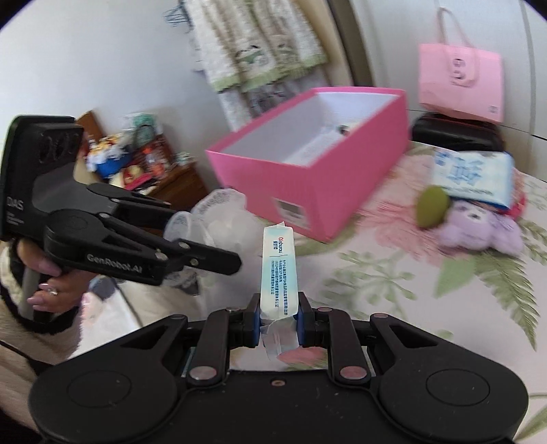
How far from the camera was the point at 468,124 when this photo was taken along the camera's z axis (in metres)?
0.62

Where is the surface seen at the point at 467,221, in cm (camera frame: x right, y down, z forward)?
(19.5, -2.1, 20.7)

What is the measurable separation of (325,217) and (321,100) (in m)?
0.33

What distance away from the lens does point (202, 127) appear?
1478 millimetres

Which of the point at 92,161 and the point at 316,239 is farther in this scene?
the point at 92,161

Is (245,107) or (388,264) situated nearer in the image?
(388,264)

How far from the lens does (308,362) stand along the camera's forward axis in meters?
0.21

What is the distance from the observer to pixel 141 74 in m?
1.08

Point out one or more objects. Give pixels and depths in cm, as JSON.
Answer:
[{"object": "flat pale-blue plastic tissue pack", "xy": [277, 269], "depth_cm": 14.0}]

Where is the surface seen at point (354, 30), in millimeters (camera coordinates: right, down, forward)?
(379, -1039, 882)

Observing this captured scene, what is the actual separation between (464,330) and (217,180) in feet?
5.53

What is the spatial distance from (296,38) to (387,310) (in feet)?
3.90

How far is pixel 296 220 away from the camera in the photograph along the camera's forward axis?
12.16 inches

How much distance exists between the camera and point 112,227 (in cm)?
14.5

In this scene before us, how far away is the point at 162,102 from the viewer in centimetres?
124.9

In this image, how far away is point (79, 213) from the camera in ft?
0.45

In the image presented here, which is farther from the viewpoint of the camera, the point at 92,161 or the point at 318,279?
the point at 92,161

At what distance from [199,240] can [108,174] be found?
1240 mm
